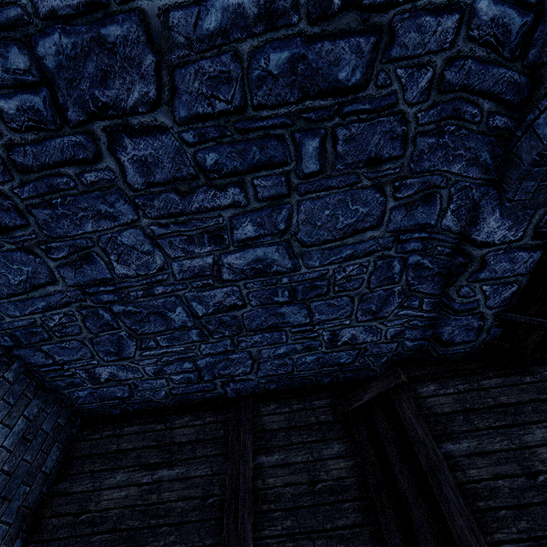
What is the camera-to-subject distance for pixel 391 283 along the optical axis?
10.7 feet

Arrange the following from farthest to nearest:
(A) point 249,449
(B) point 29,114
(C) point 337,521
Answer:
(A) point 249,449
(C) point 337,521
(B) point 29,114

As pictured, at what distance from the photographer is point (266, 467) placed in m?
3.62

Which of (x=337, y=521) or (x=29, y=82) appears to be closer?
(x=29, y=82)

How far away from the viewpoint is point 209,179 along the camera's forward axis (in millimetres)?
2430

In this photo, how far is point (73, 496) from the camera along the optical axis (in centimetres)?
365

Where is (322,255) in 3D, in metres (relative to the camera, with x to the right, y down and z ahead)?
(0.53, -0.20, 2.97)

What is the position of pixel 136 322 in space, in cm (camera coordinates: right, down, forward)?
(-169, 60, 336)

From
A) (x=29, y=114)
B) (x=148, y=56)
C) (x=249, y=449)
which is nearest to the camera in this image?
(x=148, y=56)

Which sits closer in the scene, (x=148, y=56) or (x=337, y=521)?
(x=148, y=56)

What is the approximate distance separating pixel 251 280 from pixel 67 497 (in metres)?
3.88

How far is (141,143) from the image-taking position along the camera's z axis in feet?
7.31

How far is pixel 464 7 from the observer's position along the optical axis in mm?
1879

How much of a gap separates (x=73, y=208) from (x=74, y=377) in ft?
8.80

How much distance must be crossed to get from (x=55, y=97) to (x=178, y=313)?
2.25 meters

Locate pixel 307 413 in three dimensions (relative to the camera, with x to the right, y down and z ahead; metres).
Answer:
(0.51, 2.10, 4.10)

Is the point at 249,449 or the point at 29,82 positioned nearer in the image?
the point at 29,82

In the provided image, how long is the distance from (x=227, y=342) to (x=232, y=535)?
2128 millimetres

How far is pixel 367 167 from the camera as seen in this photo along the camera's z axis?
2.47 meters

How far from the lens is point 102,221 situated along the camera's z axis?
2.59 meters

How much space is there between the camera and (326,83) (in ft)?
6.82

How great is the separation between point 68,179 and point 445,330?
4.47m

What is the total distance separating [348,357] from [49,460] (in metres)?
4.47
